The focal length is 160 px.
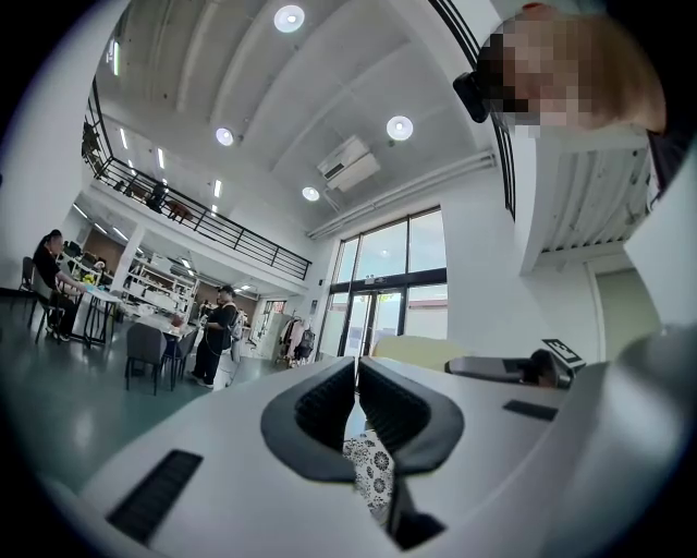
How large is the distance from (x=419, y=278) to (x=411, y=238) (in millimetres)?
1111

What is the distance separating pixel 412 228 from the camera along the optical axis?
3.833m

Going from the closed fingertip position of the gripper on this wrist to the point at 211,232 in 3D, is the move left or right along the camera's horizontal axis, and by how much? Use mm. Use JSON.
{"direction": "left", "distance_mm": 3866}

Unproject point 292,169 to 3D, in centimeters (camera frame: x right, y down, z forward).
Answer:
(-188.4, -351.0, 460.8)

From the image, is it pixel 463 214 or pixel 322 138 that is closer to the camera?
pixel 463 214

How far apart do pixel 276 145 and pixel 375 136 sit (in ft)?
9.468

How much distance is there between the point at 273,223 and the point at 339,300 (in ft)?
11.073

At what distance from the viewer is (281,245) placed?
5234 millimetres

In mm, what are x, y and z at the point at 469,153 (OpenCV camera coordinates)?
(2777, -2906, 2773)

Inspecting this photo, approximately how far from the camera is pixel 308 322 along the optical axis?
173.52 inches

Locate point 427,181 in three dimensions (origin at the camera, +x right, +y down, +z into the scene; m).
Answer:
(1.764, -2.214, 3.267)

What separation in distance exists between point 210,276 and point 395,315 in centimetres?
836.7

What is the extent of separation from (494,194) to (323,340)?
5340mm

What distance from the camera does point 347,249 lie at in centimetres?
534.8

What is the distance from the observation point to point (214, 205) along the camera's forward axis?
16.979ft

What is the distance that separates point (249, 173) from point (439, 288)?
6384 mm

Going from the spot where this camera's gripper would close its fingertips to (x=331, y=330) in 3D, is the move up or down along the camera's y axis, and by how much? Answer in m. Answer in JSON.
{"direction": "down", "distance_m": 1.424}

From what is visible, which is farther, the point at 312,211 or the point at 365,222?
the point at 312,211

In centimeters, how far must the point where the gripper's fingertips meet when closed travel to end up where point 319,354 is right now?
487.3

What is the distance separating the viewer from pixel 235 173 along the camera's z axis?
13.610 feet

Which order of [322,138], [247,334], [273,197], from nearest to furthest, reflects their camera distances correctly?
[322,138] → [273,197] → [247,334]

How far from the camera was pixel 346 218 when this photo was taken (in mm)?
4909

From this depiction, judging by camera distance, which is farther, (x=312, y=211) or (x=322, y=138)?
(x=312, y=211)

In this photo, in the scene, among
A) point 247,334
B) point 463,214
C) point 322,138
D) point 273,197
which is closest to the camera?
point 463,214

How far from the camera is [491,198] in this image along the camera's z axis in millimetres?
2384

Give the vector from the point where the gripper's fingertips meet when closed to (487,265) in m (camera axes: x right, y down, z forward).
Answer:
(2.185, -0.251, 2.083)

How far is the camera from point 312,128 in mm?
3362
